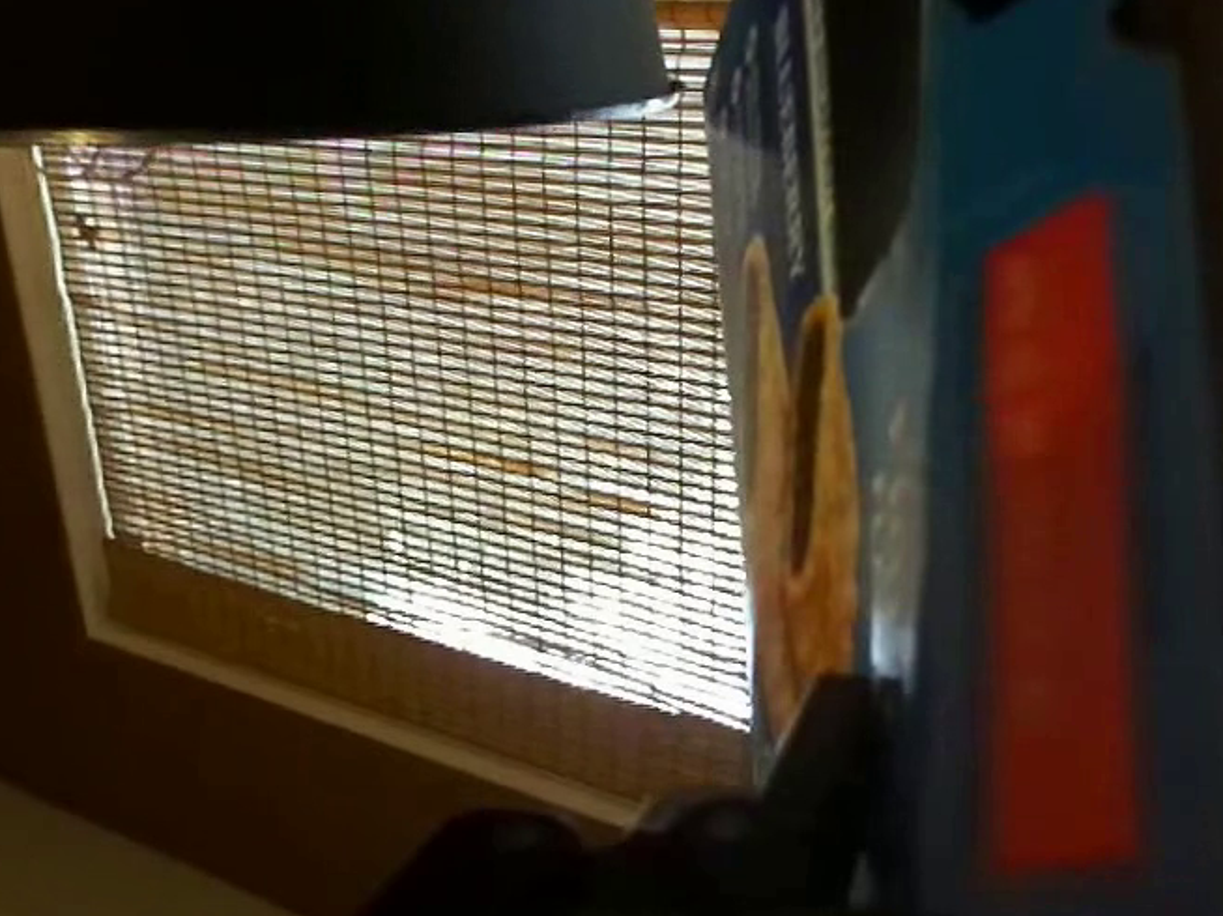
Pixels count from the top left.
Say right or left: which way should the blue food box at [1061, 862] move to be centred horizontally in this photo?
left
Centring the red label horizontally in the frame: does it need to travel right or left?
left
